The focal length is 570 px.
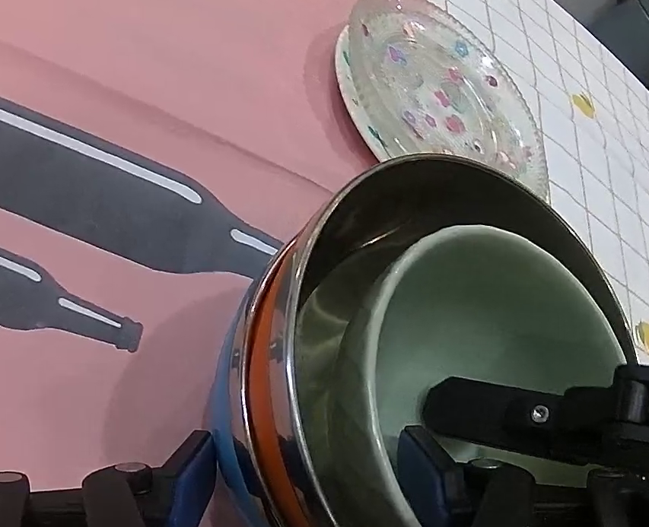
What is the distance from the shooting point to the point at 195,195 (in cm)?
22.4

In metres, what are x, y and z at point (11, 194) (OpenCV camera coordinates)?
(-0.112, -0.027, 0.182)

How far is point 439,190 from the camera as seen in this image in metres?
0.169

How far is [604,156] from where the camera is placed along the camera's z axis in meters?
0.476

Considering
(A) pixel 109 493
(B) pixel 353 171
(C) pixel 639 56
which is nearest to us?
(A) pixel 109 493

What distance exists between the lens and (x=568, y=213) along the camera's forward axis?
39.3 cm

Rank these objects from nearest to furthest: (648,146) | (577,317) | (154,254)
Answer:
1. (577,317)
2. (154,254)
3. (648,146)

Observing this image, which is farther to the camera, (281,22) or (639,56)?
(639,56)

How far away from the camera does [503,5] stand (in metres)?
0.495

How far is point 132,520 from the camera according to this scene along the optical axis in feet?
0.255

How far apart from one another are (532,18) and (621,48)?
3.793 feet

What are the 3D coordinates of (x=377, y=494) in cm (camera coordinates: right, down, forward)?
(1.1, 4.6, 10.7)

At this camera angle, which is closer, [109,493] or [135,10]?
[109,493]

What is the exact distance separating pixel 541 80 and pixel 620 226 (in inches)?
5.68

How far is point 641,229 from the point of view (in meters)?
0.468

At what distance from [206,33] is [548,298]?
0.205 meters

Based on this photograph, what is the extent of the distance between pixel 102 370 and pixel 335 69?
8.18 inches

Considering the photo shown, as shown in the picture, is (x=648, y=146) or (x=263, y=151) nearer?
(x=263, y=151)

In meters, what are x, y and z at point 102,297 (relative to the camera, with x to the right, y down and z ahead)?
(-0.077, 0.011, 0.187)

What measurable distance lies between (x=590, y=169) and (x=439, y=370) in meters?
0.358

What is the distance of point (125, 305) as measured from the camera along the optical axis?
0.191 meters

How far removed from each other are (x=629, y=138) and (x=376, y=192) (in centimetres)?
52.3

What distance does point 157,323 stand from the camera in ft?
0.640
